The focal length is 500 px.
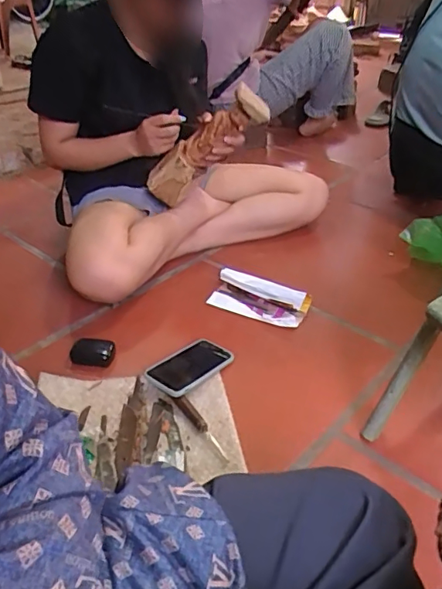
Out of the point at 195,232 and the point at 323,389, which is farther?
the point at 195,232

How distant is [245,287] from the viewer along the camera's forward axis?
106.2 cm

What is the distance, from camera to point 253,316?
0.992 metres

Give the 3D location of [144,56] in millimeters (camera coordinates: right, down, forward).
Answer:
(-167, -521, 1087)

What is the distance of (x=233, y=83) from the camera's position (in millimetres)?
1588

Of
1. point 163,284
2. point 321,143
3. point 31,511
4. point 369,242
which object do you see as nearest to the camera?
point 31,511

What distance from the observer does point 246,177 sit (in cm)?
123.7

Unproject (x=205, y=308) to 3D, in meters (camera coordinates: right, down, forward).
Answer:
(-0.033, 0.029, 1.018)

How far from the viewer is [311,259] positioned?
118.6 cm

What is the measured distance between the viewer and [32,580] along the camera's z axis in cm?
23.9

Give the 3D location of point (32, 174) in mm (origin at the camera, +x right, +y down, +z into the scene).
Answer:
(-598, -382, 1567)

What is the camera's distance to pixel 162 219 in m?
1.082

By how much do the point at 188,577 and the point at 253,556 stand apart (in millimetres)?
65

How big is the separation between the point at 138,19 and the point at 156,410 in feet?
2.579

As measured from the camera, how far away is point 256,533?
417mm

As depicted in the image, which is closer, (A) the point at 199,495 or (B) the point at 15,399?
(B) the point at 15,399

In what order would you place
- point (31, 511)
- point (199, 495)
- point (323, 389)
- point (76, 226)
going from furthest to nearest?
point (76, 226), point (323, 389), point (199, 495), point (31, 511)

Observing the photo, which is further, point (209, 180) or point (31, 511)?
point (209, 180)

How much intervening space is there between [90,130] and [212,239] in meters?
0.367

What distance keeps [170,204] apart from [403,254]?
546 millimetres

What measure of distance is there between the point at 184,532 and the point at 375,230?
3.385 ft

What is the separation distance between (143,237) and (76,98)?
352mm

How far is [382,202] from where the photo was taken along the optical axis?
4.584ft
